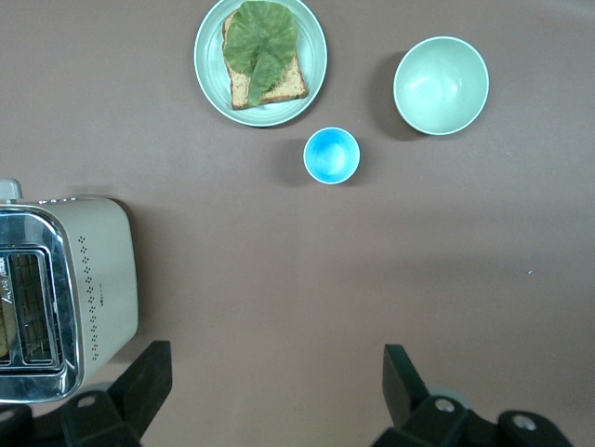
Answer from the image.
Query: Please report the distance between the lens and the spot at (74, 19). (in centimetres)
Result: ~55.3 centimetres
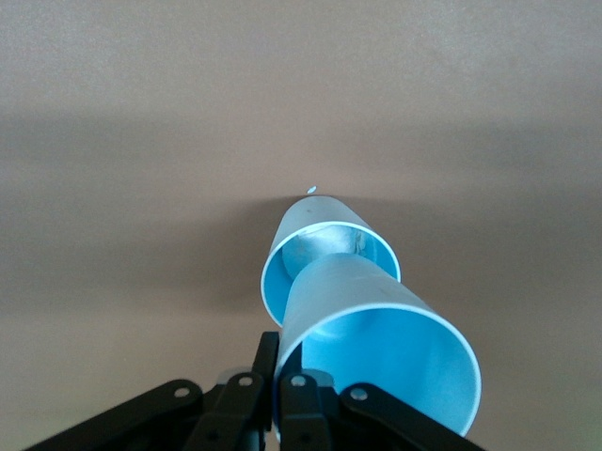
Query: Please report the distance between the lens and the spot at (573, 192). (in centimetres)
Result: ~27.4 centimetres
